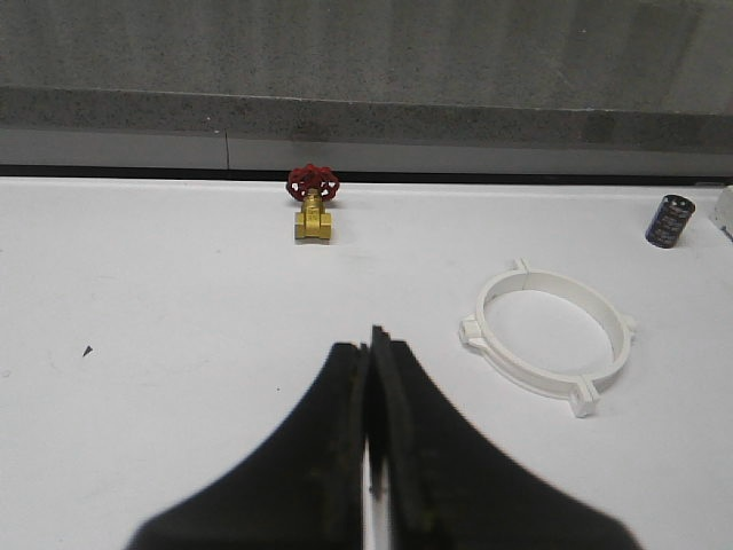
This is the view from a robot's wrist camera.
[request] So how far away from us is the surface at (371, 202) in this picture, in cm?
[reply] 59.0 cm.
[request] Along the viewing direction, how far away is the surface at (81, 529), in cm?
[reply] 31.6 cm.
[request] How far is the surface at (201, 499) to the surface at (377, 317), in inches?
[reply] 15.8 in.
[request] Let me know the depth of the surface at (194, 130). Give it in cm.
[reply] 55.5 cm.
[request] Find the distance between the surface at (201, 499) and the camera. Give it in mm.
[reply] 63 mm.
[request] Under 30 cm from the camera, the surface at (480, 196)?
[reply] No.
